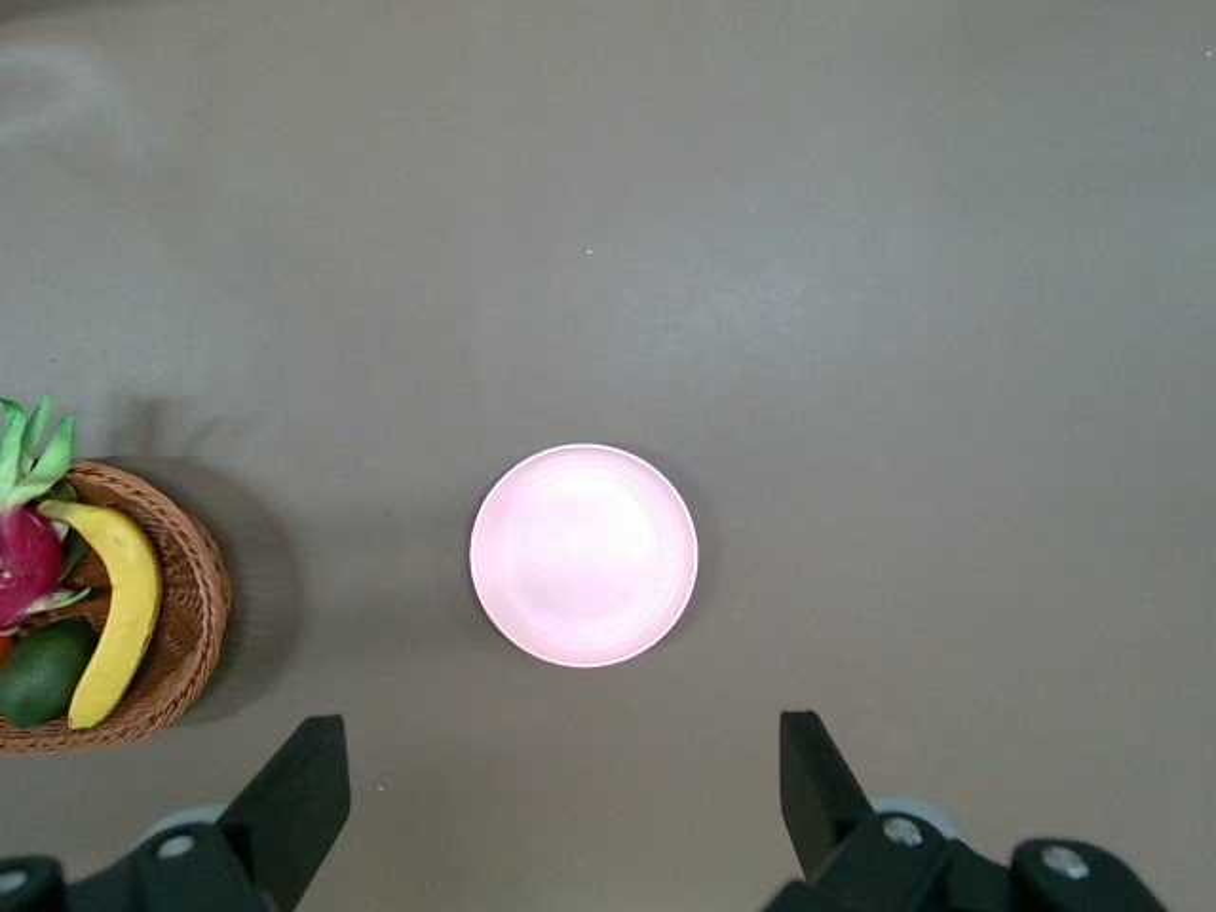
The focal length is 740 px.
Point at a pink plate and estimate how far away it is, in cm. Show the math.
Location: (584, 536)
Opposite edges: (472, 555), (696, 555)
Apparent span = 696 - 472 = 224 px
True span ≈ 19.6 cm
Depth = focal length * true span / apparent span = 740 * 19.6 / 224 = 64.8 cm
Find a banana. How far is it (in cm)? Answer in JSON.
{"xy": [111, 532], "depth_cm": 60.4}
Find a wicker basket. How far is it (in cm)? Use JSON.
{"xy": [183, 650], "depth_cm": 65.7}
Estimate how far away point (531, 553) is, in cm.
65.6
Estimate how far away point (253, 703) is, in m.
0.680
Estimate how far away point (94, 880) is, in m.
0.104
